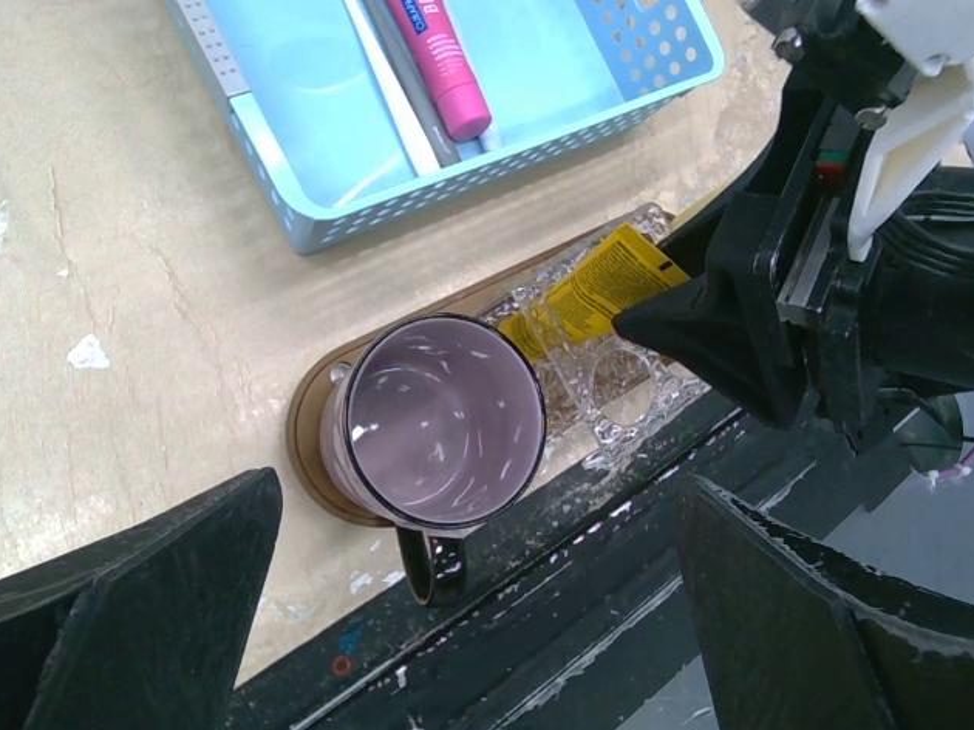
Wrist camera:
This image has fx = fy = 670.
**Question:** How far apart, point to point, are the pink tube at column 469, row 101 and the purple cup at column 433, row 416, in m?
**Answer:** 0.191 metres

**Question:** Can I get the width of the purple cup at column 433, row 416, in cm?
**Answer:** 8.7 centimetres

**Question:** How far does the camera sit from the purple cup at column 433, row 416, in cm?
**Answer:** 35.6 centimetres

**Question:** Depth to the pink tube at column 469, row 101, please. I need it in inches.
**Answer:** 15.7 inches

